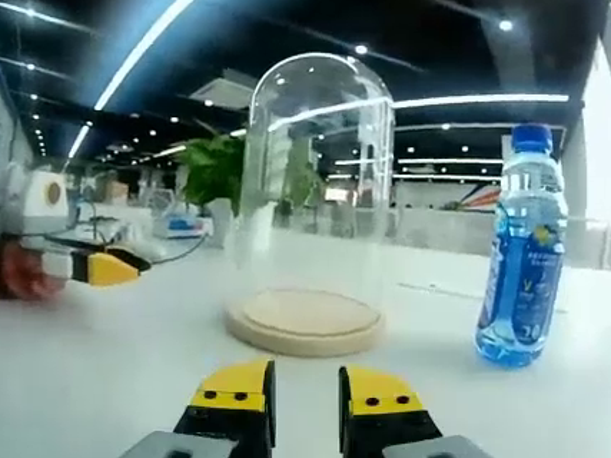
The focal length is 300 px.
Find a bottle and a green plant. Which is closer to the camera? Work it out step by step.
Bottle: at (530, 226), depth ≈ 19.1 cm
Green plant: at (215, 158), depth ≈ 63.4 cm
Depths: 19.1 < 63.4
Closer to the camera: bottle
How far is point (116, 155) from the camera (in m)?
4.594
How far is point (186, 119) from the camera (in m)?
4.877
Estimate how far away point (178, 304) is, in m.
0.321
